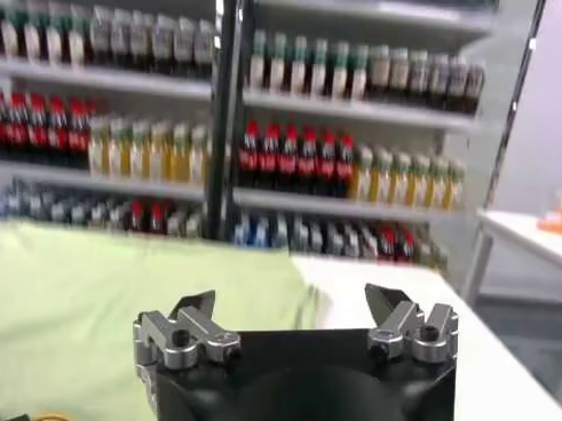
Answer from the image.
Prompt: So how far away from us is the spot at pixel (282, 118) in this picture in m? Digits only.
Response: 1.35

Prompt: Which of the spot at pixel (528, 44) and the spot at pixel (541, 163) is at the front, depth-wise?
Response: spot at pixel (528, 44)

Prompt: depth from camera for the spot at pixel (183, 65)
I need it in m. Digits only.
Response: 1.26

